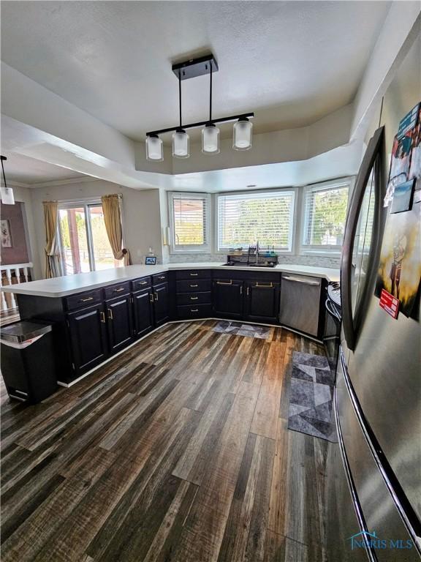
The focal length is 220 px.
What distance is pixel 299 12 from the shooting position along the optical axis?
1260mm

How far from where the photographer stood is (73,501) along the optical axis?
1.24m

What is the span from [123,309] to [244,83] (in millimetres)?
2585

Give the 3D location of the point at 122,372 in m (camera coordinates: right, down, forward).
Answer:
(-0.95, 0.99, 2.43)

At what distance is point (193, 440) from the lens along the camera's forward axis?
63.2 inches

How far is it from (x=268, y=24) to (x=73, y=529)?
2957 millimetres

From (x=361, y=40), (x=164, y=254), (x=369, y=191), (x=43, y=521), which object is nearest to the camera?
(x=369, y=191)

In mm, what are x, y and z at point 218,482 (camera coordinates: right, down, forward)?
(46, 1202, 1338)

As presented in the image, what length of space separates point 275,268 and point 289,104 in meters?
2.01

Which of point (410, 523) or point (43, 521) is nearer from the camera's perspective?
point (410, 523)

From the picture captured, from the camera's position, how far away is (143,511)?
1.20m

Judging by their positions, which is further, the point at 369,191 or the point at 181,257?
the point at 181,257

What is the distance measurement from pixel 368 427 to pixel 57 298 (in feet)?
7.85

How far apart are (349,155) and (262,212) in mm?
1753

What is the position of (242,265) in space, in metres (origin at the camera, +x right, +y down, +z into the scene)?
(0.56, -0.26, 3.92)

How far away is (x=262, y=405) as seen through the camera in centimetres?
195

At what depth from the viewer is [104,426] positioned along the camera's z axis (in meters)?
1.73

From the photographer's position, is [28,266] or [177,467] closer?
[177,467]

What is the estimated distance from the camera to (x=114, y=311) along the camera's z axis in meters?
2.67

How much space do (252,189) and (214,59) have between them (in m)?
2.52

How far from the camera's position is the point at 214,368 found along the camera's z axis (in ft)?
8.19

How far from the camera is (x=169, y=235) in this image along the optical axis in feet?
13.4

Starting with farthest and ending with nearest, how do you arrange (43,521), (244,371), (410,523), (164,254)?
(164,254)
(244,371)
(43,521)
(410,523)
